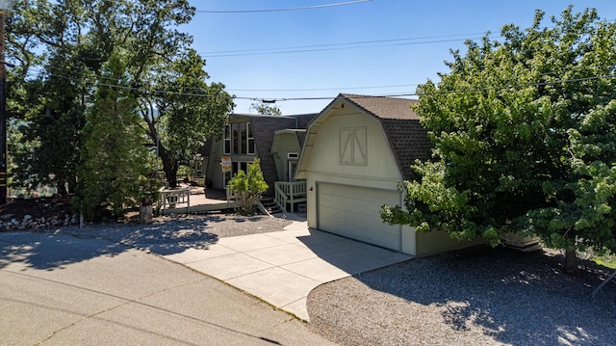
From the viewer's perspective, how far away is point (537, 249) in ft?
37.6

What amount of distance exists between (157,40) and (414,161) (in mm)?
14218

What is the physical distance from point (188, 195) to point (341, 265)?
1007cm

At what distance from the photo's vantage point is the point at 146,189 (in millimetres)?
14977

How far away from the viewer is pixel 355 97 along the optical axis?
39.7ft

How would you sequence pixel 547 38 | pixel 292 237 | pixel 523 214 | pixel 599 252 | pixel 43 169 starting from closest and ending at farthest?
pixel 599 252
pixel 523 214
pixel 547 38
pixel 292 237
pixel 43 169

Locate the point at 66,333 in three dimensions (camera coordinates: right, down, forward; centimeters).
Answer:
(-364, 243, 549)

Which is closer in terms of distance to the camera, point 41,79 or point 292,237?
point 292,237

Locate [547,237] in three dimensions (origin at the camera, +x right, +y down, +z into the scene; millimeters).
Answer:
(4574, 1233, 6953)

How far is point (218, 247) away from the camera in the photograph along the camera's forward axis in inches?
441

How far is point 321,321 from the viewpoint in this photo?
6430 mm

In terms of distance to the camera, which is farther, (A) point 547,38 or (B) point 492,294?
(A) point 547,38

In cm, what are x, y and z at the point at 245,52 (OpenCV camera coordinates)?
(-301, -584, 1764)

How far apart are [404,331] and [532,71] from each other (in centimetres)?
672

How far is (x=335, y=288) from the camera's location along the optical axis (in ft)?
26.1

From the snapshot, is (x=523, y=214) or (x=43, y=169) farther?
(x=43, y=169)

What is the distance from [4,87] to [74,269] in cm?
1159

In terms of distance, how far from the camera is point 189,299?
7039 mm

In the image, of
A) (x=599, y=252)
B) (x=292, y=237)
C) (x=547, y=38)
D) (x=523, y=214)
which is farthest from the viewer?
(x=292, y=237)

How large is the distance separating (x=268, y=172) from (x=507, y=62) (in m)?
13.4

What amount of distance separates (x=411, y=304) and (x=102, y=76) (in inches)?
537

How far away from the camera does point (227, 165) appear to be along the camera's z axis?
65.1ft

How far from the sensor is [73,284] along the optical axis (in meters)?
7.55
